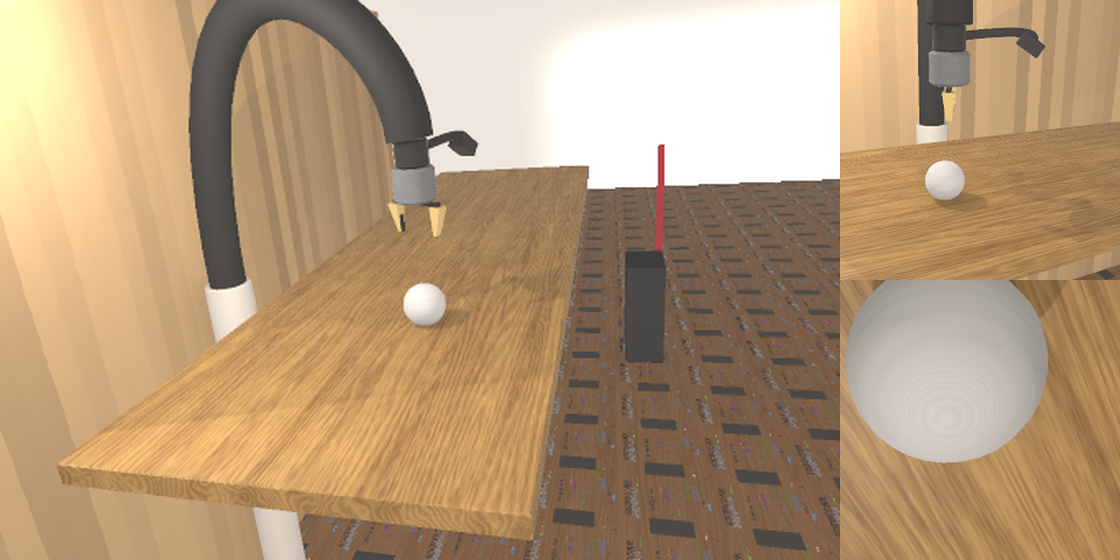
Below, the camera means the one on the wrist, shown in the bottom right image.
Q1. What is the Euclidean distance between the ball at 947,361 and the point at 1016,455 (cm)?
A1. 10.7

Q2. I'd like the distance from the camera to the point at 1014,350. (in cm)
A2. 22.1

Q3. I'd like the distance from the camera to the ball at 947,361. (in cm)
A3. 21.3

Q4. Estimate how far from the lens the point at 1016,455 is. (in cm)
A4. 31.2

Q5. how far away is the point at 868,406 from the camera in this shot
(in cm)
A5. 22.8

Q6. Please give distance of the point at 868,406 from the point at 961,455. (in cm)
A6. 3.3

